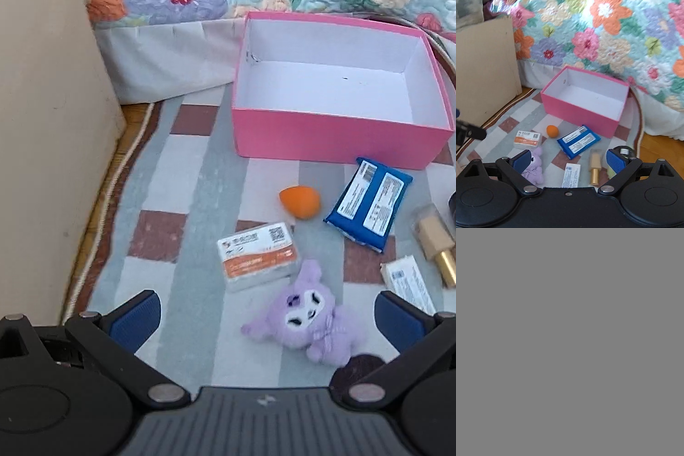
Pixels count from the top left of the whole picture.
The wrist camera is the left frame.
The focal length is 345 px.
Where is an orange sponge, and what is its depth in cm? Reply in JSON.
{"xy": [300, 203], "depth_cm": 41.6}
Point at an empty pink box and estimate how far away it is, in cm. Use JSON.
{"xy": [341, 136], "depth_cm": 41.6}
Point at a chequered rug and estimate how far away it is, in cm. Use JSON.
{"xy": [188, 188], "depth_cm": 45.3}
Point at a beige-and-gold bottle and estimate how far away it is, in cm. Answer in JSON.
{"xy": [440, 250], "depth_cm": 38.9}
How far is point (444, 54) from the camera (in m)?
0.454
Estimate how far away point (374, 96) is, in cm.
50.2
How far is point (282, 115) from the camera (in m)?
0.384
